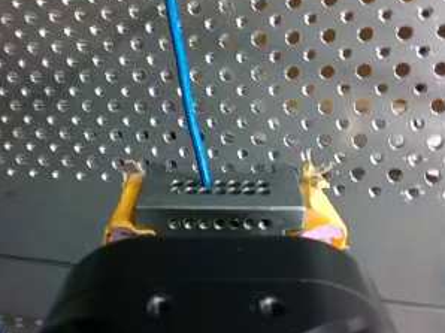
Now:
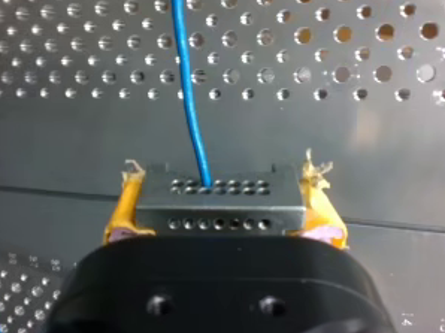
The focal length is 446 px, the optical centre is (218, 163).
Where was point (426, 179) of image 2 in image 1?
[396, 261]
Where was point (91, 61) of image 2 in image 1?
[102, 149]
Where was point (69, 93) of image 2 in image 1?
[79, 175]
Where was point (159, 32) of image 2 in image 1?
[164, 127]
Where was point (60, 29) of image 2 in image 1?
[73, 119]
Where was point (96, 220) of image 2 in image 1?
hidden
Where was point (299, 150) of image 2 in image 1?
hidden
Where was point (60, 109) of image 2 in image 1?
[69, 188]
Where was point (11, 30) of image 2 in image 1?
[27, 118]
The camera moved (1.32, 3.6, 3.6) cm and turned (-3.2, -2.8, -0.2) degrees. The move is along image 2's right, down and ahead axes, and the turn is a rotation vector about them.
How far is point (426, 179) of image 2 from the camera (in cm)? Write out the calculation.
Match in image 1: (396, 261)
Lens distortion: small
With the camera's turn undone = (396, 261) rotated by (3.2, 2.8, 0.2) degrees = (419, 238)
Parallax in y = 238 - 179 = 59 px
Pixels from centre = 238 - 163 = 75 px
Depth = (focal length * move down - pixels from centre * move ahead) / parallax = (446 * 3.6 - 75 * 3.6) / 59 = (1605.6 - 270) / 59 = 1335.6 / 59 = 22.6 cm
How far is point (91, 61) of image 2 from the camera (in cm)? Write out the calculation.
Match in image 1: (102, 149)
Lens distortion: small
With the camera's turn undone = (102, 149) rotated by (3.2, 2.8, 0.2) degrees = (125, 124)
Parallax in y = 124 - 61 = 63 px
Pixels from centre = 124 - 163 = -39 px
Depth = (focal length * move down - pixels from centre * move ahead) / parallax = (446 * 3.6 - (-39) * 3.6) / 63 = (1605.6 - (-140.4)) / 63 = 1746 / 63 = 27.7 cm
